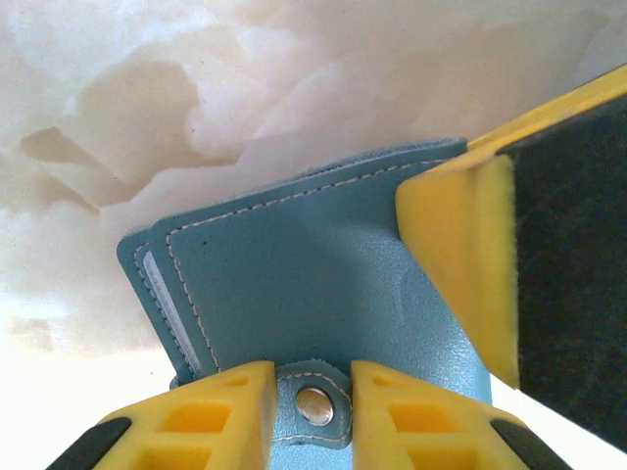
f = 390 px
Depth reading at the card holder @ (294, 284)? ~83 mm
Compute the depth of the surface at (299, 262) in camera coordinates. ~82 mm
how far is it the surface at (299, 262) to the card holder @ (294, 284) ~5 mm
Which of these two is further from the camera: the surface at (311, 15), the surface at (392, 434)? the surface at (311, 15)
